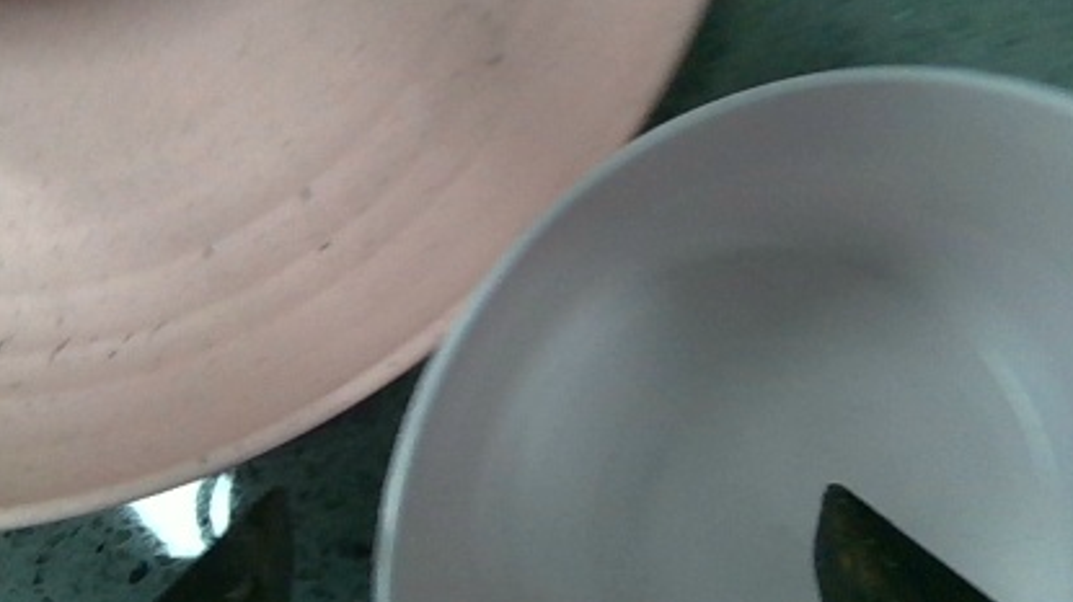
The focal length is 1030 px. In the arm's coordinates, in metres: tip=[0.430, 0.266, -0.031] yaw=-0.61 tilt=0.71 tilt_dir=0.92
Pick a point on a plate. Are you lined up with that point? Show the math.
Plate: at (27, 257)
Where the gripper would land if it went straight down: (495, 499)
Offset right in the image ≈ -0.070 m
Offset up in the image ≈ 0.034 m
Image right, in the arm's axes = (cos(yaw), sin(yaw)) = (cos(-0.61), sin(-0.61)) = (0.820, -0.573)
Image up, in the arm's axes = (-sin(yaw), cos(yaw)) = (0.573, 0.820)
Move = offset right · image right + offset up · image up = -0.070 · (0.820, -0.573) + 0.034 · (0.573, 0.820) = (-0.038, 0.068) m
New position = tip + move = (0.430, 0.266) + (-0.038, 0.068) = (0.392, 0.334) m
Distance to move = √((-0.038)² + 0.068²) = 0.078 m
Lined up (within 0.02 m)? 0.078 ≥ 0.02, so no
